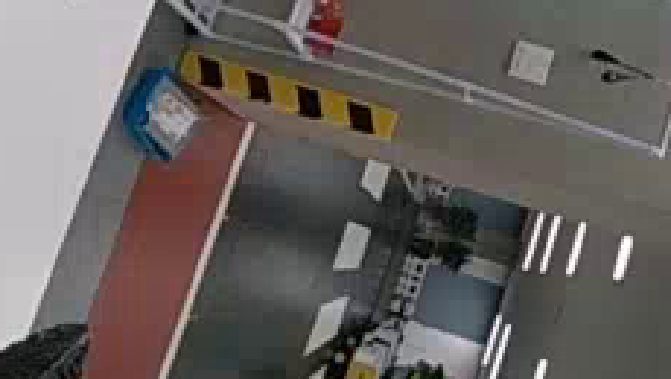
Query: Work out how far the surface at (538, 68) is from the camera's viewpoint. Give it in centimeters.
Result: ~202.2 centimeters
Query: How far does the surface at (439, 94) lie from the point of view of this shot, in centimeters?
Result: ~194.4 centimeters
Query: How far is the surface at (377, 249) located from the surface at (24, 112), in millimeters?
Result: ~9608 millimeters
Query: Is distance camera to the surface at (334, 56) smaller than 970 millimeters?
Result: no
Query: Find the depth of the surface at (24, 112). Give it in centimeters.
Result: ~42.5 centimeters
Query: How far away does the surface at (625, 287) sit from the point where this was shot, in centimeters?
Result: ~570.9 centimeters
